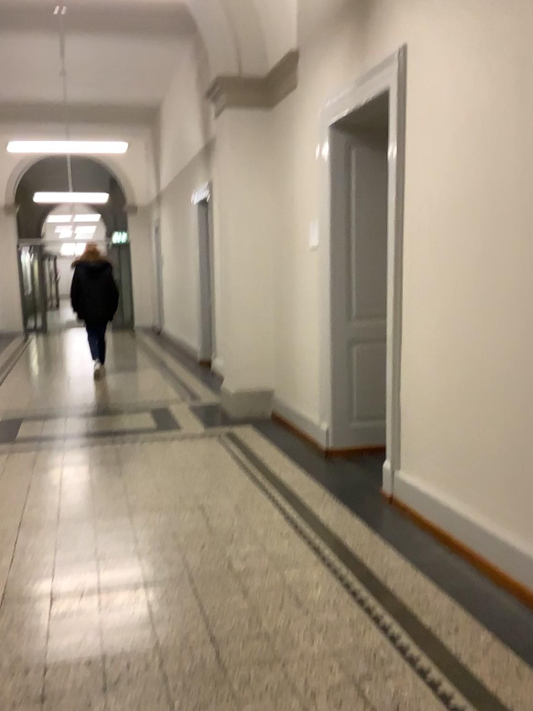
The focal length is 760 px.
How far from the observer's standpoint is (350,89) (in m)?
4.66

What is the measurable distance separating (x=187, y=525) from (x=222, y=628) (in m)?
1.13

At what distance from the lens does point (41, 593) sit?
3.22m

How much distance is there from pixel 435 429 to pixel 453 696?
1.66 m

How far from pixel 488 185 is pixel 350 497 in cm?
196

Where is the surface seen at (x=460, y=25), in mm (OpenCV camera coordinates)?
(878, -1493, 3482)

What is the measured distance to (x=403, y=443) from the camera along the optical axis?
4.12 m

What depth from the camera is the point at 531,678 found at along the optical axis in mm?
2450

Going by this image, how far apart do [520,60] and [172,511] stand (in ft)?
9.06

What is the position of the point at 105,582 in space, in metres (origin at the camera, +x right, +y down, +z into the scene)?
(-0.71, 1.00, 3.30)

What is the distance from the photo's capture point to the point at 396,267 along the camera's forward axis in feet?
13.2

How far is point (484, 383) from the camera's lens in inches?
131

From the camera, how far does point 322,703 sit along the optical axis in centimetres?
234

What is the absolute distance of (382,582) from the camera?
3186mm

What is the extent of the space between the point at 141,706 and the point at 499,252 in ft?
7.32

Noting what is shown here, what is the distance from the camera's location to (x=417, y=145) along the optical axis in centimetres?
388

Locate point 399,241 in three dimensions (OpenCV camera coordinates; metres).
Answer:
(0.70, -0.59, 3.98)

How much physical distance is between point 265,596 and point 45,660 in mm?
914
